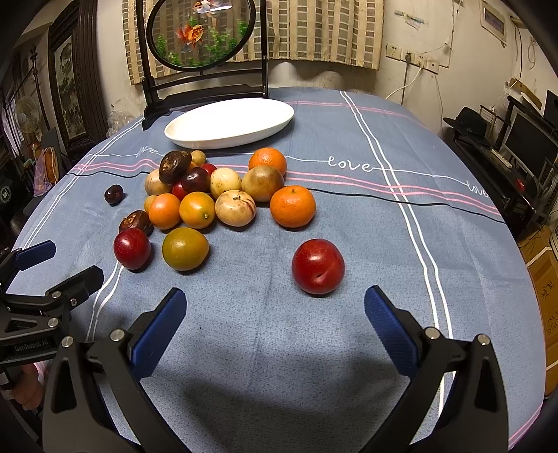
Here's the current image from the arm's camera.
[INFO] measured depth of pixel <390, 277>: 16.5cm
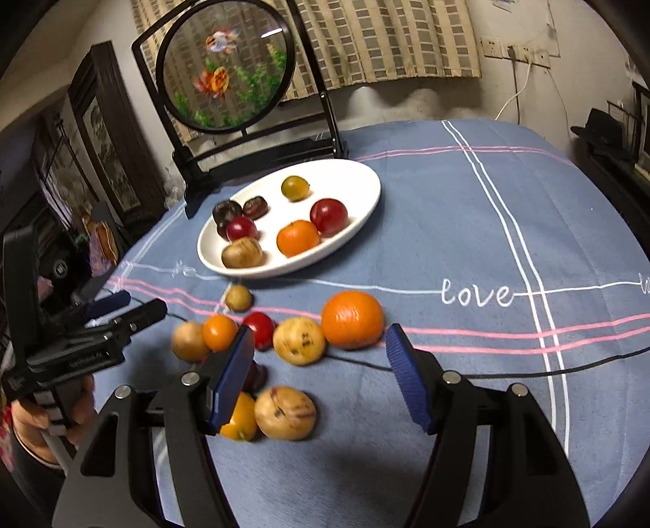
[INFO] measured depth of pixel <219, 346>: 19.9cm
